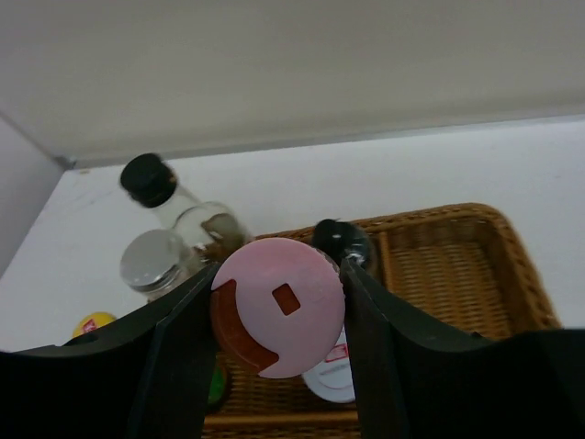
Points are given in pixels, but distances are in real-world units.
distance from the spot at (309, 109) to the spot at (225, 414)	16.6 in
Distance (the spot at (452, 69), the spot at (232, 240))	14.3 in
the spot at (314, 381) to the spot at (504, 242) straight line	8.7 in
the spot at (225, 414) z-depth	14.7 in
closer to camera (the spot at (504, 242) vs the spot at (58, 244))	the spot at (504, 242)
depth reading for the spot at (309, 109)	21.6 in
